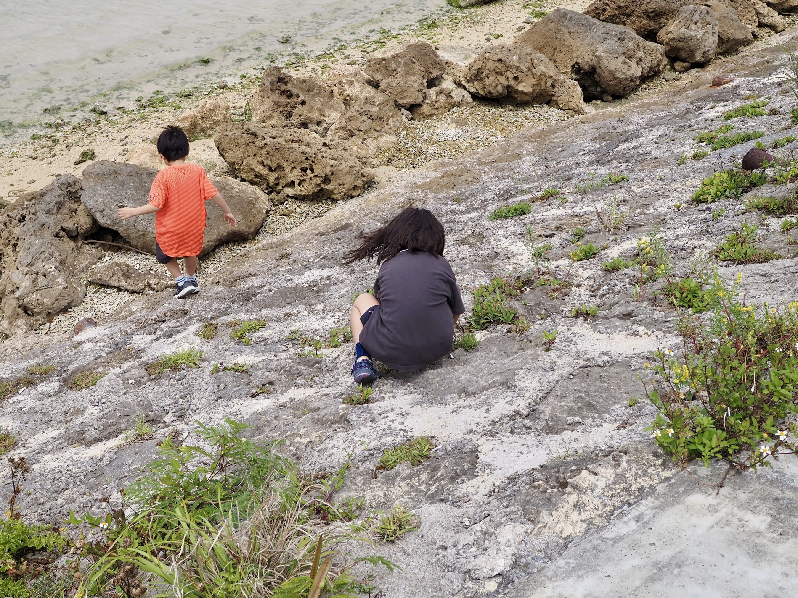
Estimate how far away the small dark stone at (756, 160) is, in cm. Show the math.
Opposite edges: (741, 168), (771, 154)
True size ≈ 26.5 cm
Apparent size = √((771 - 741)² + (168 - 154)²) = 33 px
Focal length ≈ 710 px
Distance from the camera = focal length × true size / apparent size = 710 × 26.5 / 33 = 570.2 cm
